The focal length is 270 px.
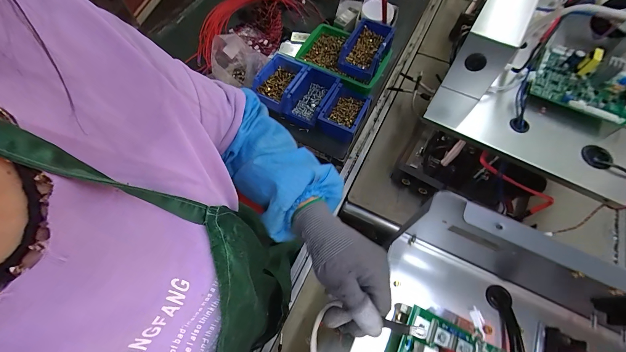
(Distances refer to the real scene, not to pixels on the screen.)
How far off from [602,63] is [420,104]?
14.63 inches

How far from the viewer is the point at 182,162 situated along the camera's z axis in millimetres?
208

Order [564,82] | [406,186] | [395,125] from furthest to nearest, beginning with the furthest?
[395,125], [406,186], [564,82]

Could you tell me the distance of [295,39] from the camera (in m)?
0.900

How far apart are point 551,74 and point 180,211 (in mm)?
625

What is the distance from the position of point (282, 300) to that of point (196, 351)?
0.877ft

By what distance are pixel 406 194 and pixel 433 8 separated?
2.776 feet

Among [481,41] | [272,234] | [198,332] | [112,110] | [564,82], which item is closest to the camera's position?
[112,110]

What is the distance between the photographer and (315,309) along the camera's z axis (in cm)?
59.8

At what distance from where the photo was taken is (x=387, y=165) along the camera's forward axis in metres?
0.741

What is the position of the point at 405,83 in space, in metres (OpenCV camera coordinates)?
(0.282, -0.282, 0.827)

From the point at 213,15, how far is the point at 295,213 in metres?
0.946

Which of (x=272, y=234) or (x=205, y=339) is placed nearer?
(x=205, y=339)

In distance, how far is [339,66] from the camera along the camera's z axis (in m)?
0.771

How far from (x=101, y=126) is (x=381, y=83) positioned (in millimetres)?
826

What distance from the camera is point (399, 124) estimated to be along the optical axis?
787 millimetres

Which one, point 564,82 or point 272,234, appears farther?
point 564,82

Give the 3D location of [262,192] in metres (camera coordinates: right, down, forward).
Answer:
(-0.058, 0.019, 0.312)

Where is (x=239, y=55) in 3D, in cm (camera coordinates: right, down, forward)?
(-20.9, -34.6, 77.5)

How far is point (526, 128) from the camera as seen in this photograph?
0.448 metres

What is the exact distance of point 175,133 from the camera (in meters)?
0.205

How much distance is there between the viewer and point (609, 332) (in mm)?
317

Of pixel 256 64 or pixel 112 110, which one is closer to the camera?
pixel 112 110
